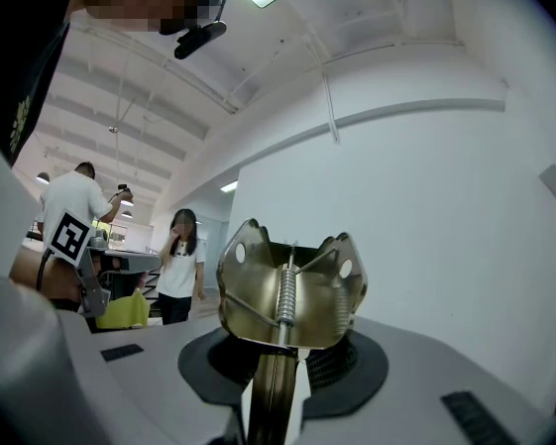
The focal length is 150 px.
Let me check the distance from the metal spring clamp at column 288, row 297 to the spot at pixel column 372, row 122.
~113.0 centimetres
The spot at pixel column 233, row 100 — depth?
~193.7 centimetres
The metal spring clamp at column 288, row 297 — depth?
~9.7 centimetres
The spot at pixel column 372, row 122 or the spot at pixel column 187, row 149, which one's closer?
the spot at pixel column 372, row 122
